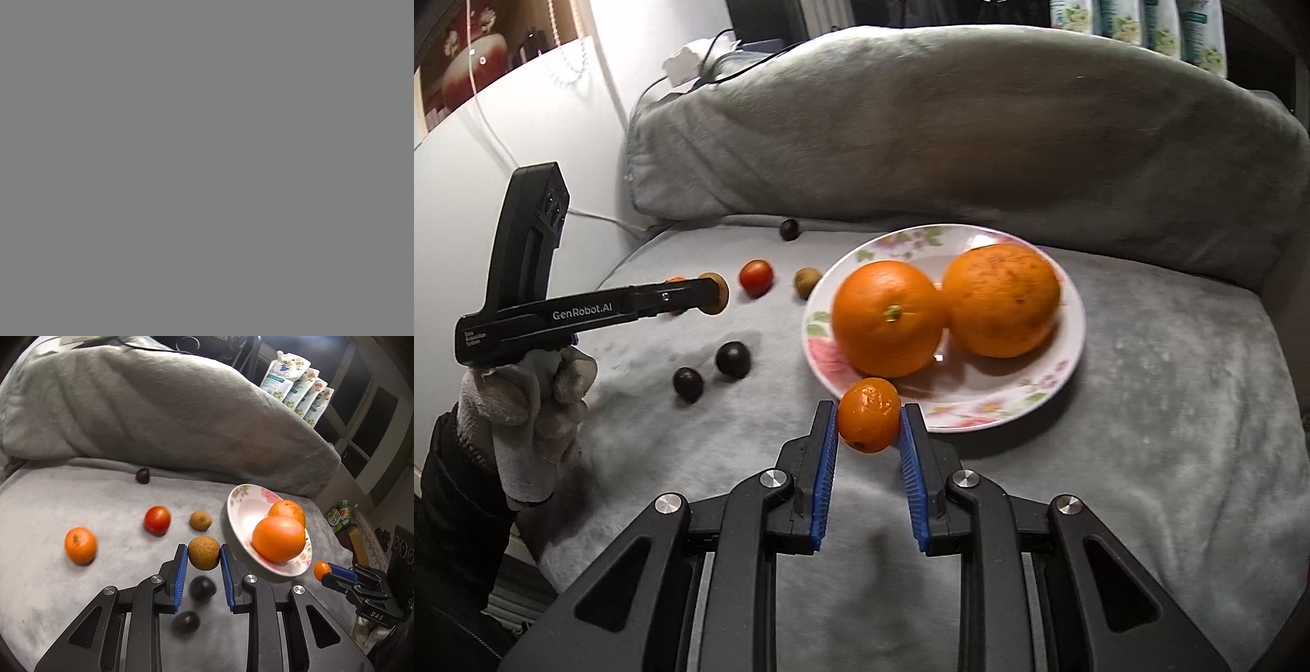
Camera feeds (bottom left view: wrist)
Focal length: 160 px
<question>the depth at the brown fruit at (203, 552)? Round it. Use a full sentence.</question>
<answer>The z-distance from the camera to the brown fruit at (203, 552) is 12 cm.</answer>
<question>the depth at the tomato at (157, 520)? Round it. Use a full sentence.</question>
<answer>The z-distance from the camera to the tomato at (157, 520) is 17 cm.</answer>
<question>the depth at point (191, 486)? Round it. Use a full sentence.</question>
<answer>The z-distance from the camera to point (191, 486) is 27 cm.</answer>
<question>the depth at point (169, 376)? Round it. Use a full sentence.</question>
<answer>The z-distance from the camera to point (169, 376) is 14 cm.</answer>
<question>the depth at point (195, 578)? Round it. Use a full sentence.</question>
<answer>The z-distance from the camera to point (195, 578) is 15 cm.</answer>
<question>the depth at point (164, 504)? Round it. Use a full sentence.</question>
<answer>The z-distance from the camera to point (164, 504) is 22 cm.</answer>
